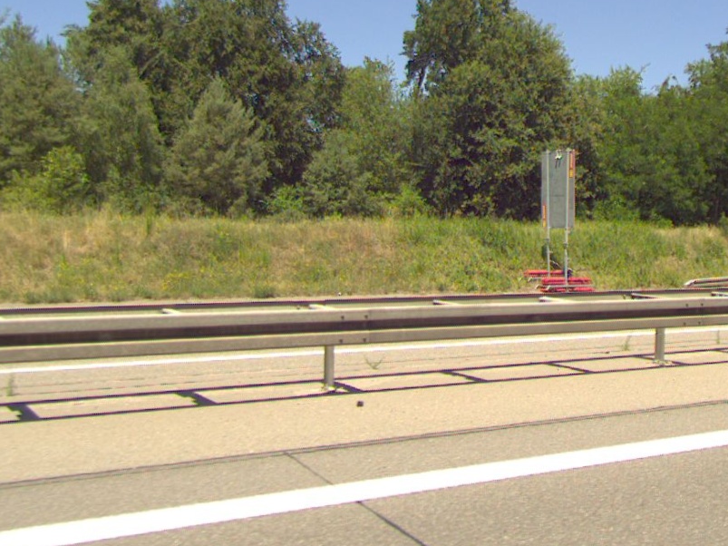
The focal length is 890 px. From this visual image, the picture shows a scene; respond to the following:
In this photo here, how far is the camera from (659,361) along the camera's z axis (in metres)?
9.22

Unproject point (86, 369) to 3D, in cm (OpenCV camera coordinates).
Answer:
(-267, 89, 897)

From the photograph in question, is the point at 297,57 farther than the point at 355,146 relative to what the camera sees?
Yes

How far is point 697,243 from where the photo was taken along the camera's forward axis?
38316mm

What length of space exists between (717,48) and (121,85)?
118ft

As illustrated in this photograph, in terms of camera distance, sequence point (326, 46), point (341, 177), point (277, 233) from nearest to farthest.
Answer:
point (277, 233) → point (341, 177) → point (326, 46)

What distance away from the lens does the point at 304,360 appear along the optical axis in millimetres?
9197

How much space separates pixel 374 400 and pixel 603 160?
147ft

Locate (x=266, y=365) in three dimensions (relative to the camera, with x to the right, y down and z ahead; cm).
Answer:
(-95, 86, 894)

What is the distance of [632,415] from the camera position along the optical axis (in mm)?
6502

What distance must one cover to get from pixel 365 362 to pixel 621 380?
98.7 inches

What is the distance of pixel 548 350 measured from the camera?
32.4ft

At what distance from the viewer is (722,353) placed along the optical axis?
9718 millimetres

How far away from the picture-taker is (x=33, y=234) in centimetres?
2687

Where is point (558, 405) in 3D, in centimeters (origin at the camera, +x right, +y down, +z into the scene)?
(152, 99, 690)

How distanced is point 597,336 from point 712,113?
131ft

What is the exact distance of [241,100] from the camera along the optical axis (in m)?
56.7

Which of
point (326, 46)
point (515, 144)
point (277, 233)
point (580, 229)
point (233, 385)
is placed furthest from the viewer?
point (326, 46)

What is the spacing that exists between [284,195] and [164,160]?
8031 millimetres

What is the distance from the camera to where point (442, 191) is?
173ft

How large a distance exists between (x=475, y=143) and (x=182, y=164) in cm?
1630

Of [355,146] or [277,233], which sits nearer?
[277,233]
